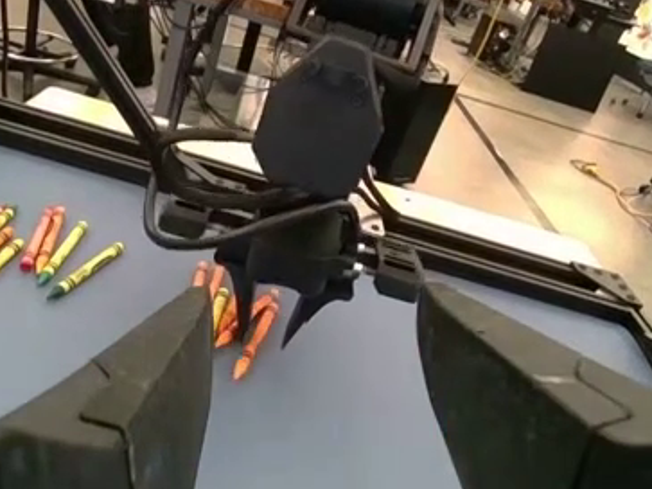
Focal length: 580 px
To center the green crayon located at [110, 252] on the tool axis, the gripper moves 5 inches left and 5 inches down.
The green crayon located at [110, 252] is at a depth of 19 inches.
